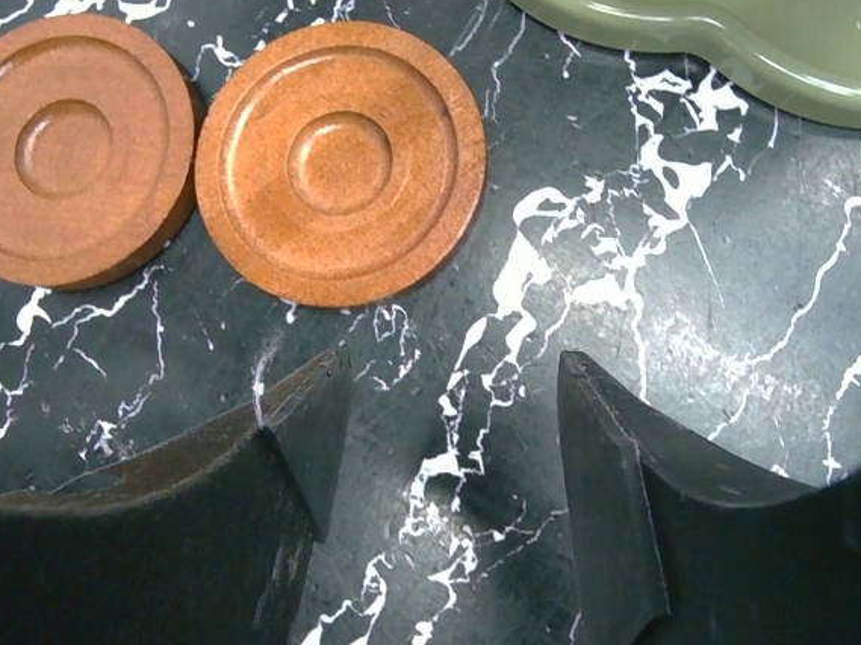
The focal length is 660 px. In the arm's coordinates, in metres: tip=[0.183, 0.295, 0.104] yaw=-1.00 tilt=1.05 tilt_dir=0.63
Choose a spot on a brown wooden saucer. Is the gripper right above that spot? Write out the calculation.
Brown wooden saucer: at (61, 137)
Where the gripper would land: (487, 380)
Offset right in the image ≈ -0.166 m
Offset up in the image ≈ 0.097 m
Image right, in the arm's axes = (cos(yaw), sin(yaw)) = (cos(-1.00), sin(-1.00)) = (0.540, -0.841)
Image up, in the arm's axes = (-sin(yaw), cos(yaw)) = (0.841, 0.540)
Move = offset right · image right + offset up · image up = -0.166 · (0.540, -0.841) + 0.097 · (0.841, 0.540) = (-0.008, 0.192) m
Goal = tip + move = (0.183, 0.295) + (-0.008, 0.192) = (0.175, 0.487) m
Length of the move = √((-0.008)² + 0.192²) = 0.192 m
Lined up (within 0.02 m)? 0.192 ≥ 0.02, so no
